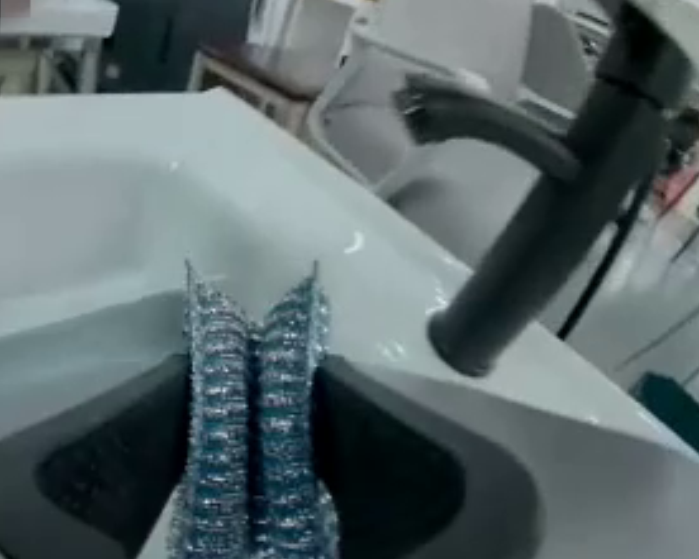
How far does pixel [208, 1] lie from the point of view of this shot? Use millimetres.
Pixel [208, 1] appears at a camera distance of 806 millimetres.

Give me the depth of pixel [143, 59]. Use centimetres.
The camera is separated from pixel [143, 59] by 84.0 centimetres.

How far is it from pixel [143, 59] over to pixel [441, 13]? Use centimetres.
A straight line from pixel [143, 59] to pixel [441, 13] would be 81.2 centimetres long.

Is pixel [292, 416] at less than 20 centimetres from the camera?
Yes.

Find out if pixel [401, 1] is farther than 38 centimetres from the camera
Yes.

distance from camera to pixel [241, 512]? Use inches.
The estimated depth of pixel [241, 512] from the camera is 3.3 inches.

